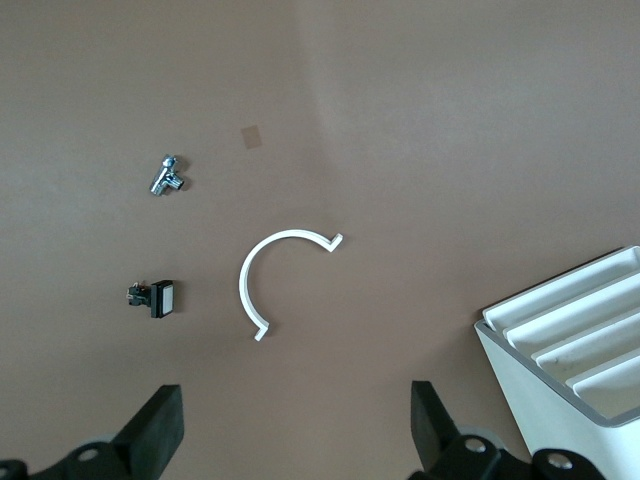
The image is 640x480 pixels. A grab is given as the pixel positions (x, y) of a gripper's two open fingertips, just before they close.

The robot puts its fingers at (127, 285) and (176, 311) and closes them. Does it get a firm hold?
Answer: Yes

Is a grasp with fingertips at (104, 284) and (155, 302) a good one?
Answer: No

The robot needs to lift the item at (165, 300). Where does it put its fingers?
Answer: [[142, 311], [169, 274]]

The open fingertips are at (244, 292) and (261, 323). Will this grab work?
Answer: No

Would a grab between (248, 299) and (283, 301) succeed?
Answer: No

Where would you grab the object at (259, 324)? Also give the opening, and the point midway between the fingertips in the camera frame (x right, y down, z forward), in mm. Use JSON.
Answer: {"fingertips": [[233, 282], [255, 285]], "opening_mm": 34, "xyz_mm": [-117, 59, 578]}

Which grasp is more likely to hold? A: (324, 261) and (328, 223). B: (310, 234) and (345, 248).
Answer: A

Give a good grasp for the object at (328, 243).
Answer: [[324, 257], [327, 226]]

